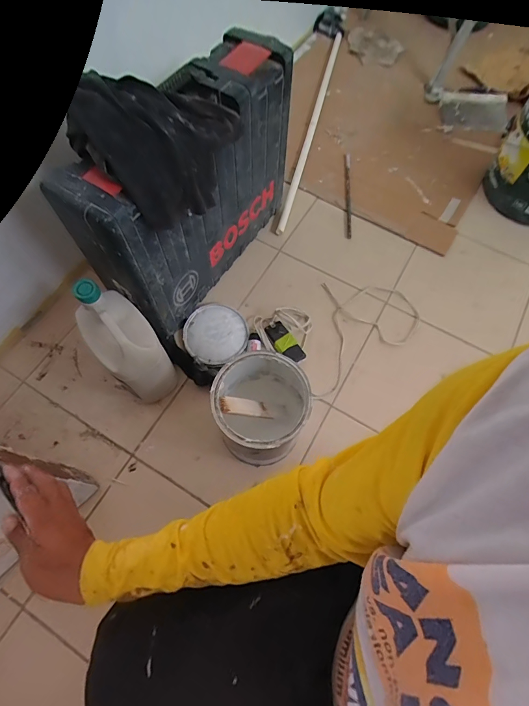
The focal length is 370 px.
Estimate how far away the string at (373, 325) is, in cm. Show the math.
Opposite edges: (324, 282), (324, 401)
Actual size ≈ 28.2 cm
Size in pixels = 401 - 282 = 119 px
Depth = focal length * actual size / size in pixels = 370 * 28.2 / 119 = 87.7 cm
